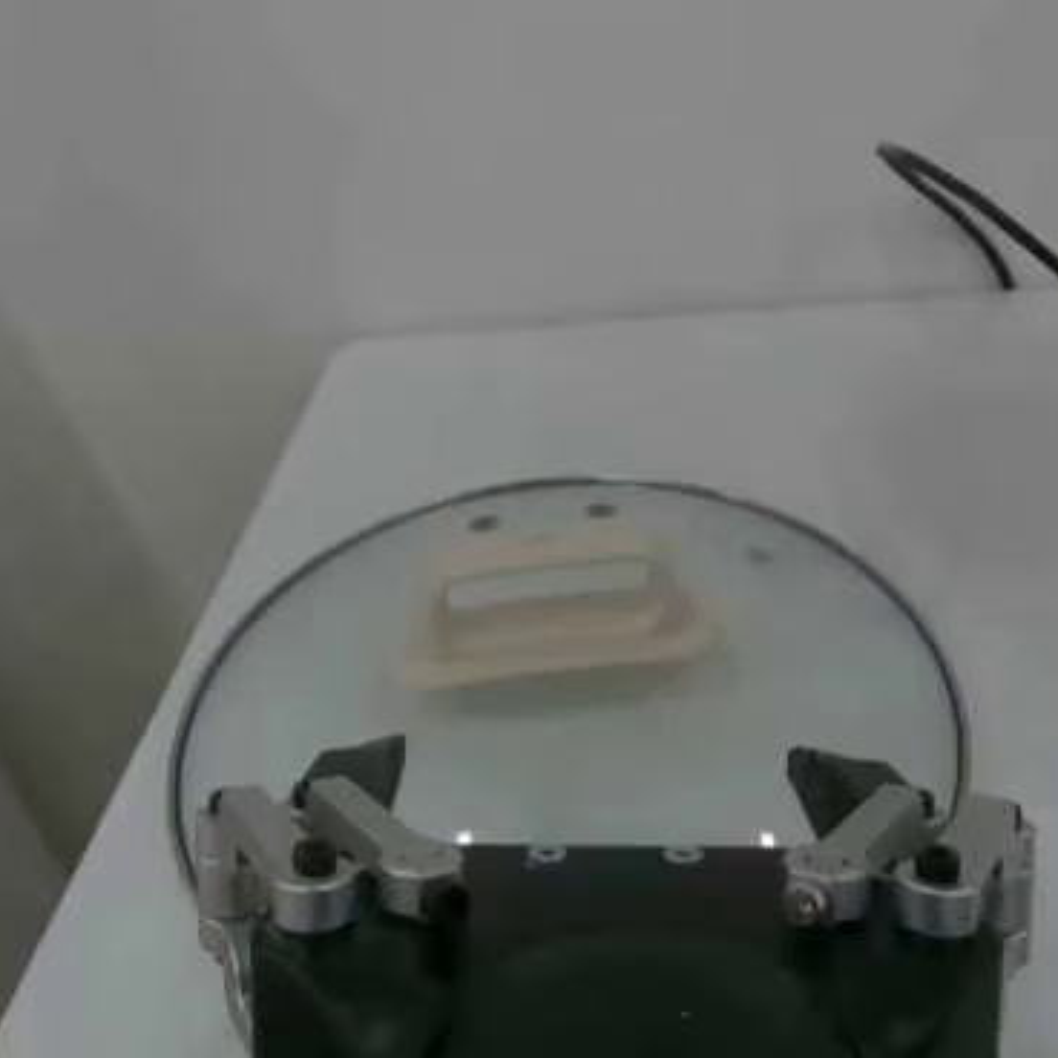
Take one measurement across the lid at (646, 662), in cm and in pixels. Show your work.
True span: about 27.9 cm
Endpoints: (219, 662), (944, 662)
Span in the image = 944 - 219 = 725 px
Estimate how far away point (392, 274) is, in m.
0.631
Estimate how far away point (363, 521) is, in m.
0.456
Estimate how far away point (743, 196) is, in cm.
59.9
